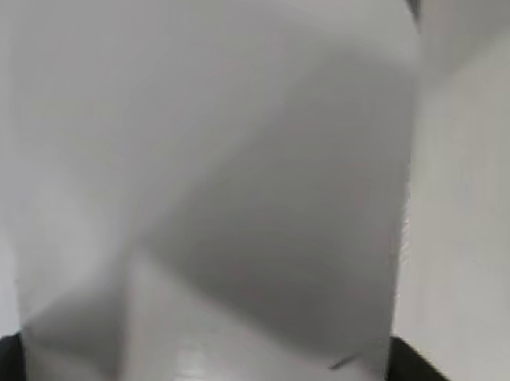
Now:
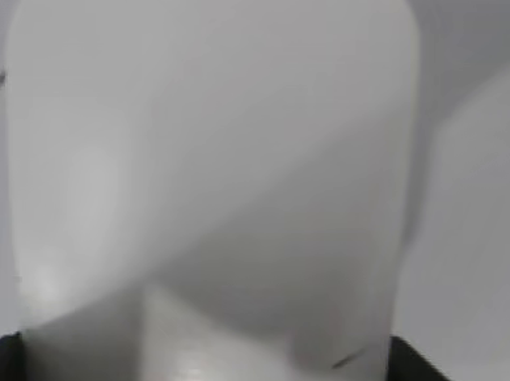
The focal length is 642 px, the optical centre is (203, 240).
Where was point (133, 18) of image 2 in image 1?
out of view
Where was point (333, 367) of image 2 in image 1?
moved
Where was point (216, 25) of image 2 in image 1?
out of view
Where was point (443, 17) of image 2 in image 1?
out of view
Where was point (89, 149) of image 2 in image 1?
out of view
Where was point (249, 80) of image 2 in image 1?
out of view
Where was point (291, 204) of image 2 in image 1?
out of view
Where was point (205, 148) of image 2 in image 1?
out of view
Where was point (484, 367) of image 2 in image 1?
out of view
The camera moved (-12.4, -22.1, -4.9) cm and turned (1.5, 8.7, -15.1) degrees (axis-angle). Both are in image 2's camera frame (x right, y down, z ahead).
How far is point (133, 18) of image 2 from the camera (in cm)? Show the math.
In image 1: out of view, so can't triangulate
Depth by eye ≈ 9.5 cm
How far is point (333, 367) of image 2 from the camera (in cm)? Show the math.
In image 1: it moved, so can't triangulate
Depth by eye ≈ 10.3 cm
